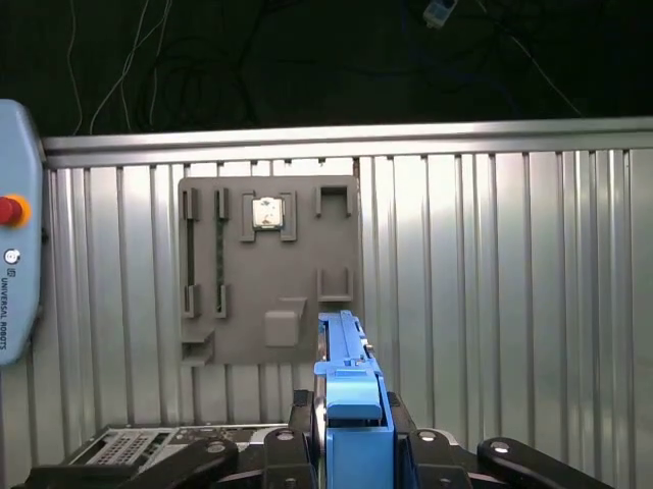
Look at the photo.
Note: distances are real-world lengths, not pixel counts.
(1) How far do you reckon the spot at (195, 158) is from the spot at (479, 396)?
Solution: 43.9 centimetres.
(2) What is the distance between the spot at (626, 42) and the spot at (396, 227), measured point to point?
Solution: 137.7 centimetres.
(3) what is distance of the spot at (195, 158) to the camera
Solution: 47.2 centimetres.
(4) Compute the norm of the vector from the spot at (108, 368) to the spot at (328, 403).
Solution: 44.8 centimetres.
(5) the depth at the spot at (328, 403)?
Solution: 12.7 centimetres.
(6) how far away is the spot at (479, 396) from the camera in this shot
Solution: 47.7 centimetres.
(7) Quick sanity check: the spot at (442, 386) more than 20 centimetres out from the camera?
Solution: Yep.
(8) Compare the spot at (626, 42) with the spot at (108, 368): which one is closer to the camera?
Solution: The spot at (108, 368).
